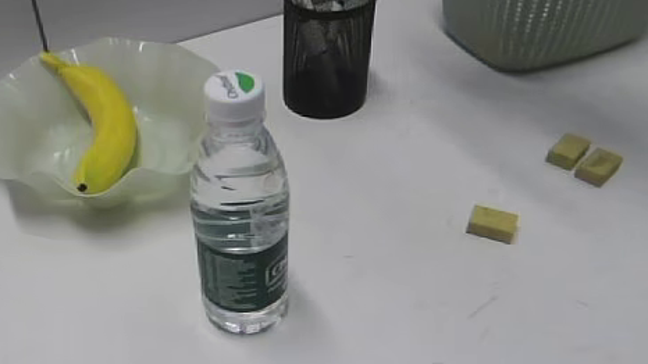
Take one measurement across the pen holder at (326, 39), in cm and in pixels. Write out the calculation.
Real span: about 7.4 cm
Edge pixels: (284, 43), (370, 43)
Span in the image = 370 - 284 = 86 px
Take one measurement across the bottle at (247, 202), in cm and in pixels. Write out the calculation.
Real span: about 5.6 cm
Edge pixels: (191, 202), (288, 202)
Span in the image = 288 - 191 = 97 px
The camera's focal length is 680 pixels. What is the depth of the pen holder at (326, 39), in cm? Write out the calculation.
Depth = focal length * real span / span in the image = 680 * 7.4 / 86 = 58.5 cm
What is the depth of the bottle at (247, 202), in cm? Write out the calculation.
Depth = focal length * real span / span in the image = 680 * 5.6 / 97 = 39.3 cm
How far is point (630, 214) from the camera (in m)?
0.513
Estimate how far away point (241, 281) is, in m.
0.412
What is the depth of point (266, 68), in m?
0.686
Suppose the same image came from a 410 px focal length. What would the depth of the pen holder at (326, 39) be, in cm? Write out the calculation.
Depth = focal length * real span / span in the image = 410 * 7.4 / 86 = 35.3 cm
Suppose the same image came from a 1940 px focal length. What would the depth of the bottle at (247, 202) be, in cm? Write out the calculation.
Depth = focal length * real span / span in the image = 1940 * 5.6 / 97 = 112.0 cm
